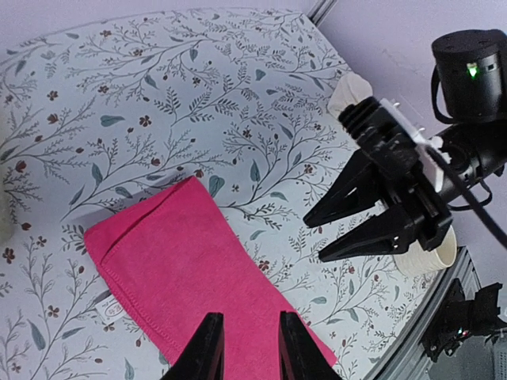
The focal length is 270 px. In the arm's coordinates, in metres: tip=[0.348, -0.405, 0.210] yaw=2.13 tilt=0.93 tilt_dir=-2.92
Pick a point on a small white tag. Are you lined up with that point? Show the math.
Small white tag: pixel (109, 309)
Where the gripper would land, going straight down: (178, 305)
Offset right in the image ≈ -0.072 m
Offset up in the image ≈ -0.011 m
Image right, in the arm's axes = (cos(yaw), sin(yaw)) = (cos(2.13), sin(2.13)) = (-0.531, 0.848)
Image up, in the arm's axes = (-sin(yaw), cos(yaw)) = (-0.848, -0.531)
Move = offset right × image right + offset up × image up = -0.072 × (-0.531, 0.848) + (-0.011) × (-0.848, -0.531) = (0.048, -0.055) m
Target = tip + move = (0.348, -0.405) + (0.048, -0.055) = (0.396, -0.460) m
Length of the move = √(0.048² + (-0.055)²) = 0.073 m
Lined up (within 0.02 m)? 0.073 ≥ 0.02, so no
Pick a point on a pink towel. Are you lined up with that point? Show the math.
Pink towel: pixel (168, 255)
Where the gripper would land, going straight down: (178, 305)
Offset right in the image ≈ -0.013 m
Offset up in the image ≈ 0.053 m
Image right, in the arm's axes = (cos(yaw), sin(yaw)) = (cos(2.13), sin(2.13)) = (-0.531, 0.848)
Image up, in the arm's axes = (-sin(yaw), cos(yaw)) = (-0.848, -0.531)
Move = offset right × image right + offset up × image up = -0.013 × (-0.531, 0.848) + 0.053 × (-0.848, -0.531) = (-0.038, -0.039) m
Target = tip + move = (0.348, -0.405) + (-0.038, -0.039) = (0.310, -0.444) m
Length of the move = √((-0.038)² + (-0.039)²) = 0.054 m
Lined up (within 0.02 m)? 0.054 ≥ 0.02, so no
